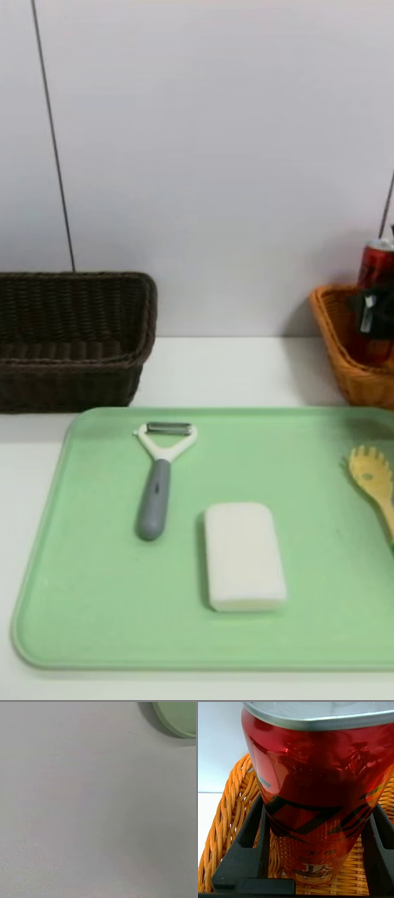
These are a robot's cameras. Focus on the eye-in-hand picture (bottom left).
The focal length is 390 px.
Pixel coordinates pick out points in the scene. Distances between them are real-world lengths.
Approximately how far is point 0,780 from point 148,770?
0.356 feet

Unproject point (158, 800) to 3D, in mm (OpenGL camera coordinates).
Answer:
(44, -1, -291)

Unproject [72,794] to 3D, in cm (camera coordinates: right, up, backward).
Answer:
(-1.8, 0.3, -27.0)

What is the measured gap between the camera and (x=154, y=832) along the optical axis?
0.944 ft

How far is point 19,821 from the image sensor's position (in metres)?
0.26

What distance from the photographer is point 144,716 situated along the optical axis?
293 mm

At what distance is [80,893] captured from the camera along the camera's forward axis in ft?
0.87

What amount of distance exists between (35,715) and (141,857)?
12.6 cm

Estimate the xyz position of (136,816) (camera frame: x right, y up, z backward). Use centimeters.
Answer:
(2.7, -1.2, -28.4)

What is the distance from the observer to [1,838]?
252 mm

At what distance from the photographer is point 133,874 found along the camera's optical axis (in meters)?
0.28

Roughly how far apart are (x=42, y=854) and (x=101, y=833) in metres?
0.04

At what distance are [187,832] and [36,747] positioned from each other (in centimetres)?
12.9

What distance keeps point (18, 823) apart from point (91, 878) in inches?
2.51

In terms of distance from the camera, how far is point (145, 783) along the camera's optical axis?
0.948ft

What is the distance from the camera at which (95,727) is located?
280mm

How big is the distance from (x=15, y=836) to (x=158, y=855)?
0.347 feet

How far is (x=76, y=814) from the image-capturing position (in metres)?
0.27
